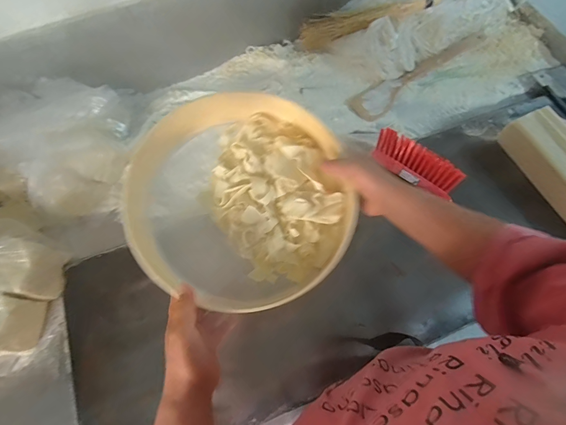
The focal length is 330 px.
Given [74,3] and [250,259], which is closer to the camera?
[250,259]

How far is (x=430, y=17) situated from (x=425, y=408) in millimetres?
810

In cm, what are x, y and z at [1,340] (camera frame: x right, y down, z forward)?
(-41.5, 18.8, 50.1)

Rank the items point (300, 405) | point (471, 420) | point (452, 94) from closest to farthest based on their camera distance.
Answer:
point (471, 420), point (300, 405), point (452, 94)

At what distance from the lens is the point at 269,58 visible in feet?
2.52

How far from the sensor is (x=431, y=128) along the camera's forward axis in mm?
714

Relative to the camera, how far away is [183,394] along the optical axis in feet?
1.09

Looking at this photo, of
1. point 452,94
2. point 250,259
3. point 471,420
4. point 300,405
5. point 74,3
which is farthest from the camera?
point 452,94

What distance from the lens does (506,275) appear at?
13.46 inches

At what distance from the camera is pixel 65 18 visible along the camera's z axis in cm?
58.0

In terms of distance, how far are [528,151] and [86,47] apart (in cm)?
87.1

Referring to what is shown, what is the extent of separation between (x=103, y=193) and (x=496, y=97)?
0.89m

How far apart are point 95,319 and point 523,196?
2.702 ft

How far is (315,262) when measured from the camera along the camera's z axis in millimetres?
460

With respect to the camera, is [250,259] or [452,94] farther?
[452,94]

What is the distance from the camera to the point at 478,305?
0.38 meters

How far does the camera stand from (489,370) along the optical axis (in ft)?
0.80

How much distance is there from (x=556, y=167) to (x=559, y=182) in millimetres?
30

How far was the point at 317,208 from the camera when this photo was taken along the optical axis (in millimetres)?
456

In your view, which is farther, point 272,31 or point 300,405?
point 272,31

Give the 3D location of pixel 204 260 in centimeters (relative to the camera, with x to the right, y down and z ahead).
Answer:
(-11.4, 7.0, 47.9)

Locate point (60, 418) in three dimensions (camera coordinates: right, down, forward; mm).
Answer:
(-331, 307, 502)

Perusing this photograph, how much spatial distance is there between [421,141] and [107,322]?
0.69 metres
